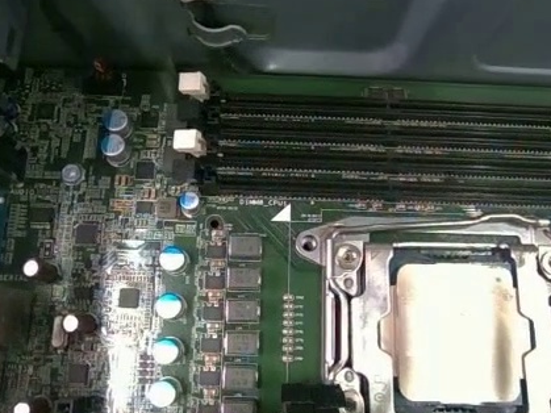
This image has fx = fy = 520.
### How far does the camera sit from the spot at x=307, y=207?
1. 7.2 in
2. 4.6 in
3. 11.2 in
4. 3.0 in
1

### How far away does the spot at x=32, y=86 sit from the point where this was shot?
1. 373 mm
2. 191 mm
2

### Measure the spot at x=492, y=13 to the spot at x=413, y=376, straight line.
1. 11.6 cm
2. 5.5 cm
1

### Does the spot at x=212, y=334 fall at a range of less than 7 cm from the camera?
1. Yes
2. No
2

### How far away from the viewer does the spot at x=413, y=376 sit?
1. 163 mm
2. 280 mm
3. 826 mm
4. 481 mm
1

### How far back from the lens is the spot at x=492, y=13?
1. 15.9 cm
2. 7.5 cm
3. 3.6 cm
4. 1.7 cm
1

